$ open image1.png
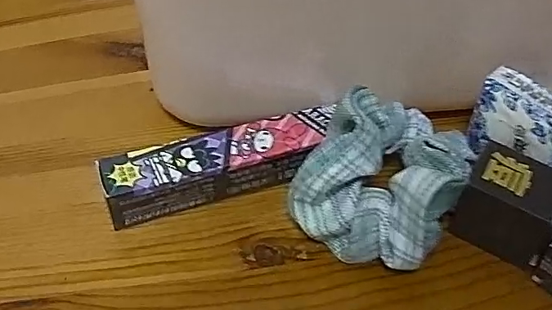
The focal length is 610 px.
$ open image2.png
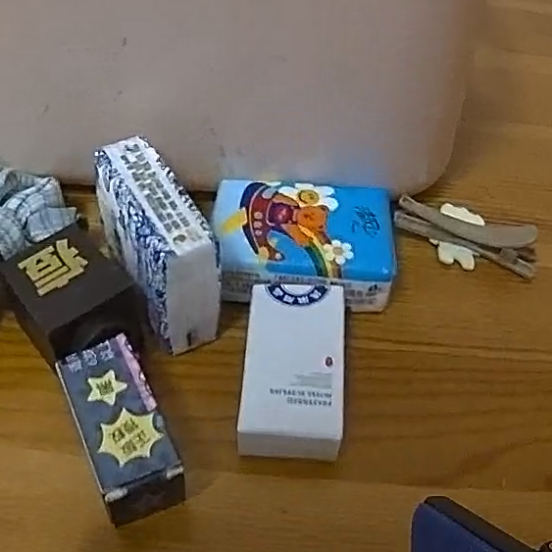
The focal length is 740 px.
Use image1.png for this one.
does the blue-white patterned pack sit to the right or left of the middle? right
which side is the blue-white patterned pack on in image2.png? left
